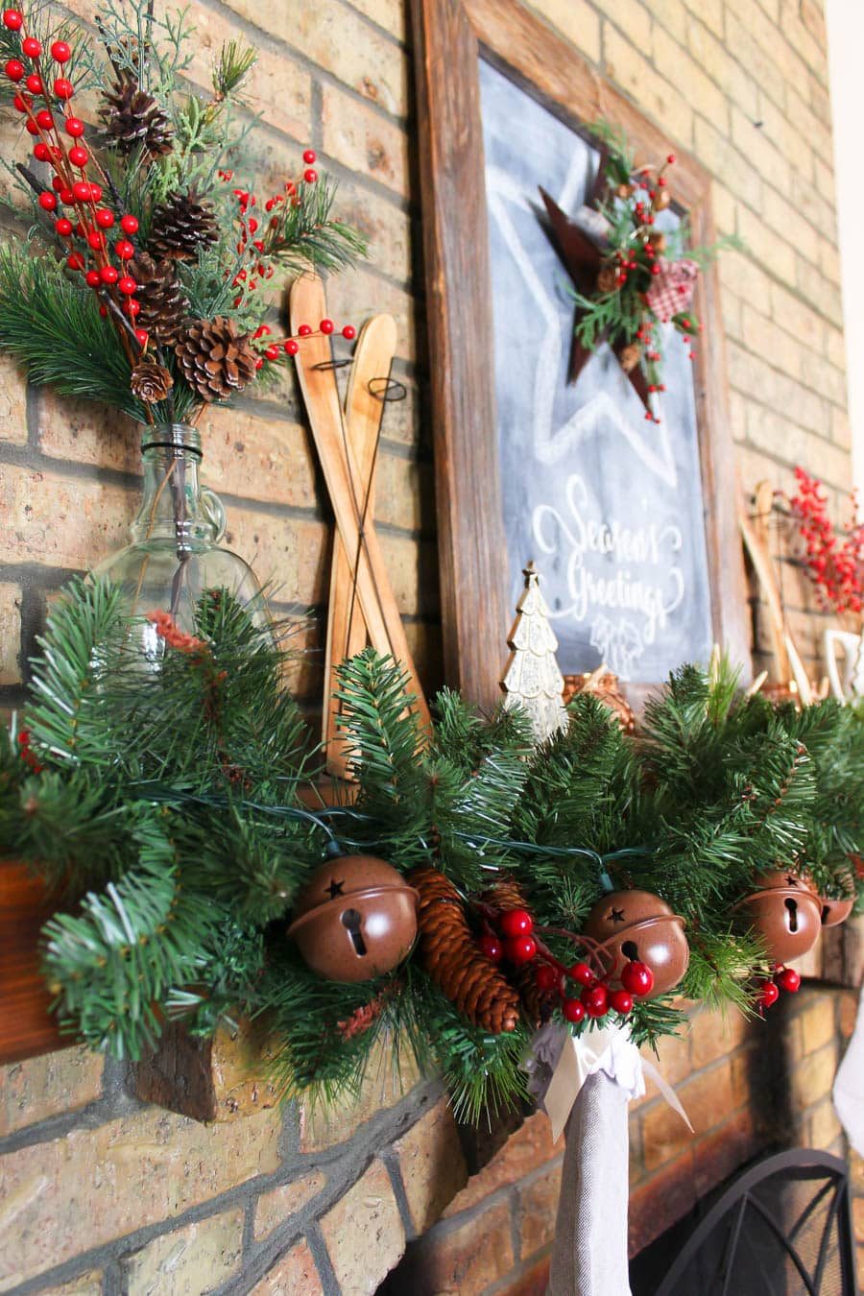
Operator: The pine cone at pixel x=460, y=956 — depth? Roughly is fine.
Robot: approx. 0.92 meters
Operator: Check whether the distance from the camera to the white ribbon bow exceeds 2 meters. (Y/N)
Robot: N
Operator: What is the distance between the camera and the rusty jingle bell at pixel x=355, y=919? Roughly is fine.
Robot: approx. 0.87 meters
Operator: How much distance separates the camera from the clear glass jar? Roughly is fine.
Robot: approx. 1.05 meters
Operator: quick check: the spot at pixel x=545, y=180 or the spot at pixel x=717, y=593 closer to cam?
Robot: the spot at pixel x=545, y=180
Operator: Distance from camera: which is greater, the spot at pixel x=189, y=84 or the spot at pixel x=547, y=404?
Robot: the spot at pixel x=547, y=404
